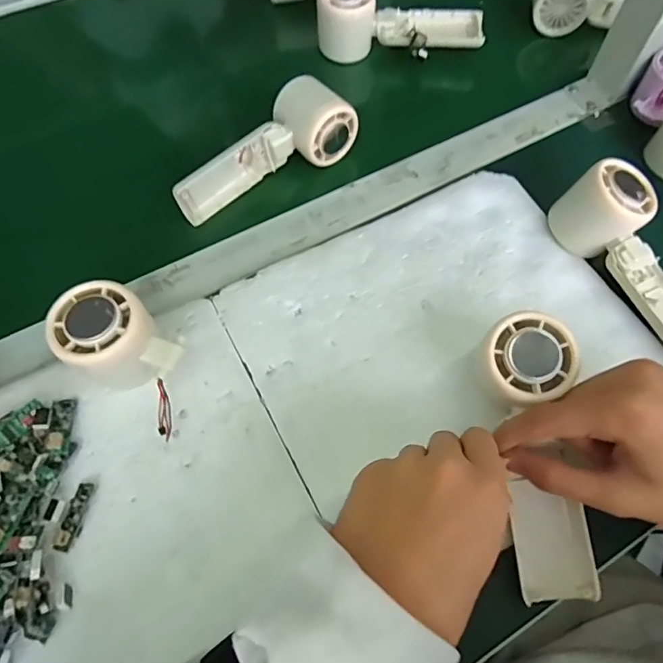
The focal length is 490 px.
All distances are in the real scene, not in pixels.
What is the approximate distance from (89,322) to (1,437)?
97 millimetres

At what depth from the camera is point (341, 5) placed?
45.5 centimetres

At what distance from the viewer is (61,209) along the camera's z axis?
2.554 feet

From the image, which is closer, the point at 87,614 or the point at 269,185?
the point at 87,614

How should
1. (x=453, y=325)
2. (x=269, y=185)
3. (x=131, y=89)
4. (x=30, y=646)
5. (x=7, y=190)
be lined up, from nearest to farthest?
(x=30, y=646) → (x=453, y=325) → (x=269, y=185) → (x=131, y=89) → (x=7, y=190)

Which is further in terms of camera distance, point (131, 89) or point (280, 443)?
point (131, 89)

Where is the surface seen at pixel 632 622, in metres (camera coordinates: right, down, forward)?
(0.242, 0.234, 0.381)

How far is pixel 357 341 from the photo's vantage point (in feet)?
1.15

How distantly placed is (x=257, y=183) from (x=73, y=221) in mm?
501

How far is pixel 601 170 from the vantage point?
0.35m

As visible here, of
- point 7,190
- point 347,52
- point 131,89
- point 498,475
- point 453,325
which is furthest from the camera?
point 7,190

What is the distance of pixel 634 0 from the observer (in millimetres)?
409

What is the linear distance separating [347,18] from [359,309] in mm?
300

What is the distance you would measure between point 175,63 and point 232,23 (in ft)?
0.37

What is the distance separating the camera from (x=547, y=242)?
15.04 inches

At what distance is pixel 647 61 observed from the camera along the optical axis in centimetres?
42.8

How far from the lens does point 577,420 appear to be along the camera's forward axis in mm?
255

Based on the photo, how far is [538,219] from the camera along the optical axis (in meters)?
0.39

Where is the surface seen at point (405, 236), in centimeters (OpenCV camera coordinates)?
(6.0, -7.6, 39.0)

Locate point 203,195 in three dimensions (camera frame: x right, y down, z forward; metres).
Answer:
(-0.108, -0.115, 0.418)

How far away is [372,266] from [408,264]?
29 millimetres

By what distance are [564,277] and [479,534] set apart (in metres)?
0.23

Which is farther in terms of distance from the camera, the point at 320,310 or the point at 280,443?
the point at 320,310
